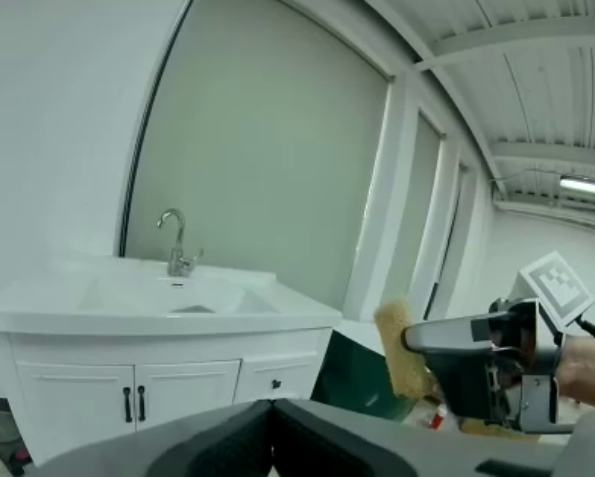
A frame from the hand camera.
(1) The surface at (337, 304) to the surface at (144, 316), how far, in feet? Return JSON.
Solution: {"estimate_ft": 5.2}
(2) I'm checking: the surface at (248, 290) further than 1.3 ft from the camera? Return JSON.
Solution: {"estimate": true}
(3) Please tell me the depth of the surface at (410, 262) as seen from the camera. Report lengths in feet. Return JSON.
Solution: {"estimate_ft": 7.8}
